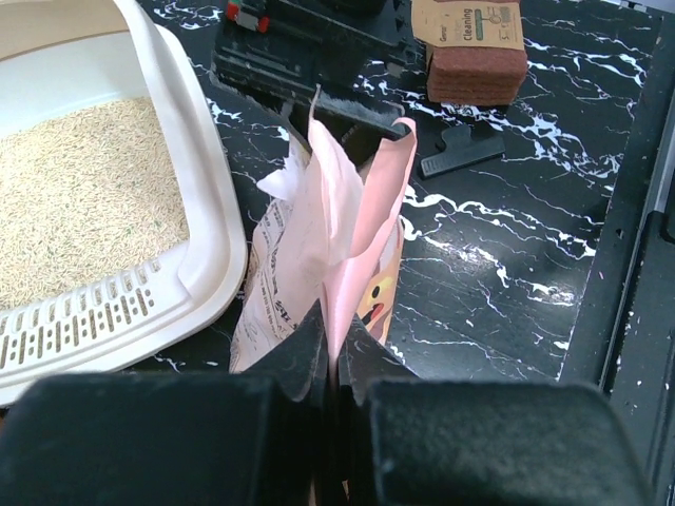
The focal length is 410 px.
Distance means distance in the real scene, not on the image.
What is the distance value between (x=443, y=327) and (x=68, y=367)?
31.2 centimetres

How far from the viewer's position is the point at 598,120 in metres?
0.480

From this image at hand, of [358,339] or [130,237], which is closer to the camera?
[358,339]

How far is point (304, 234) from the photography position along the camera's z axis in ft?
0.507

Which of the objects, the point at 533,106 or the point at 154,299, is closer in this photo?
the point at 154,299

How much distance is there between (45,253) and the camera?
1.356ft

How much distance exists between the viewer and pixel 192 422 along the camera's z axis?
3.1 centimetres

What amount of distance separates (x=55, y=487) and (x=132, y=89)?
559 millimetres

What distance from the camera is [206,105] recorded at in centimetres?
39.2

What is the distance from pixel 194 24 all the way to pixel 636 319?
634 millimetres

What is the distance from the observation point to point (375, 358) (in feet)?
0.297

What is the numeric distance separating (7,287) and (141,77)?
27.2 centimetres

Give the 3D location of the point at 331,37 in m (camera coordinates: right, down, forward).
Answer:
(-0.004, -0.109, 0.203)

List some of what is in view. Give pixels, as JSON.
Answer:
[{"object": "pink film", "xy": [354, 210]}]

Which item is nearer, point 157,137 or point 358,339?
point 358,339

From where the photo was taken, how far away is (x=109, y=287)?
1.057 feet

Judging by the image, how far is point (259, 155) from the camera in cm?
47.1

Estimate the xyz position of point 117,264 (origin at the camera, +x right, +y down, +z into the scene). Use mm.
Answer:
(-222, 7, 410)
